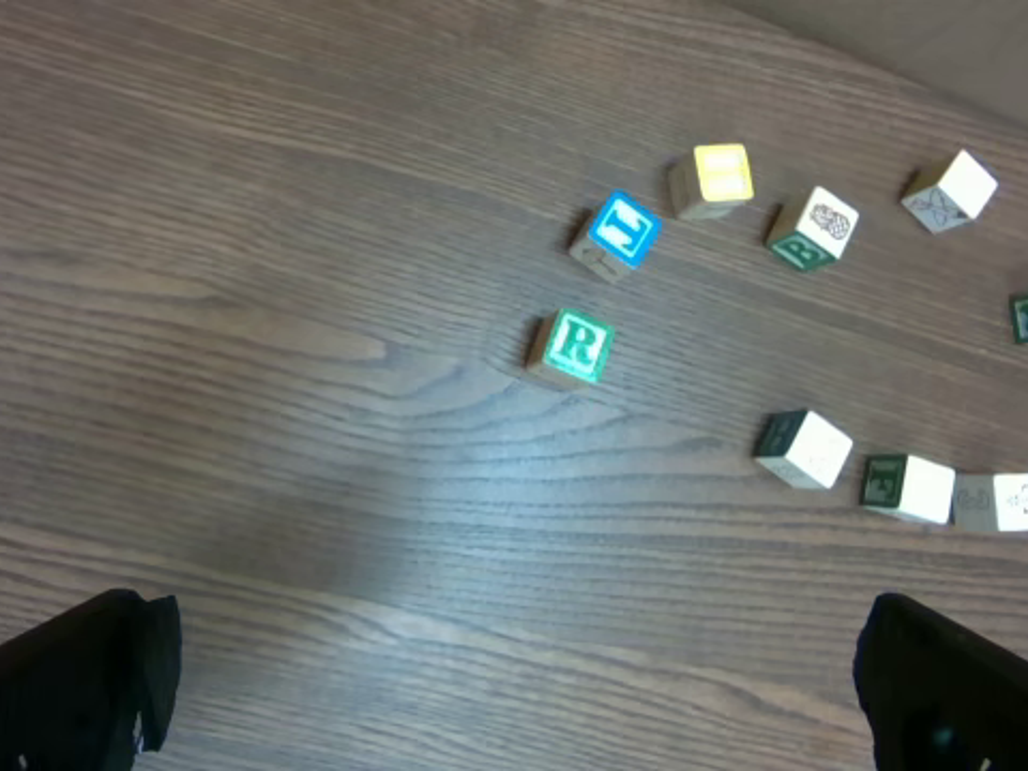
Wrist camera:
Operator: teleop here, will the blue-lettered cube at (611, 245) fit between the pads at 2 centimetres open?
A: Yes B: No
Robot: B
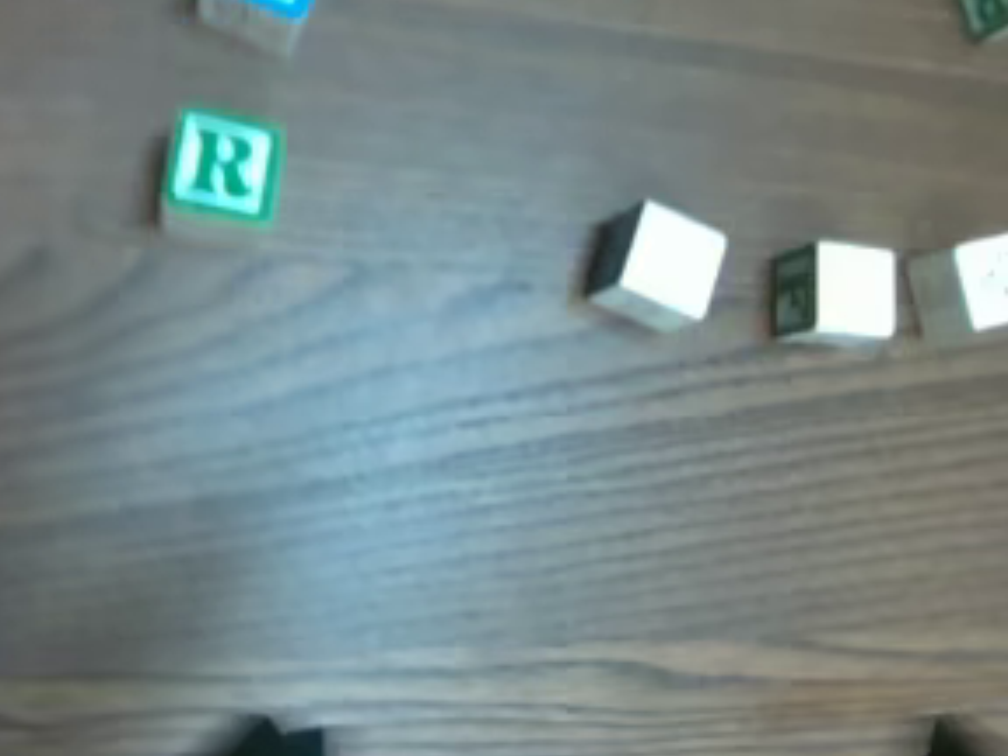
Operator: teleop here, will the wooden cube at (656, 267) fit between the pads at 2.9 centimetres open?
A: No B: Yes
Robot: A
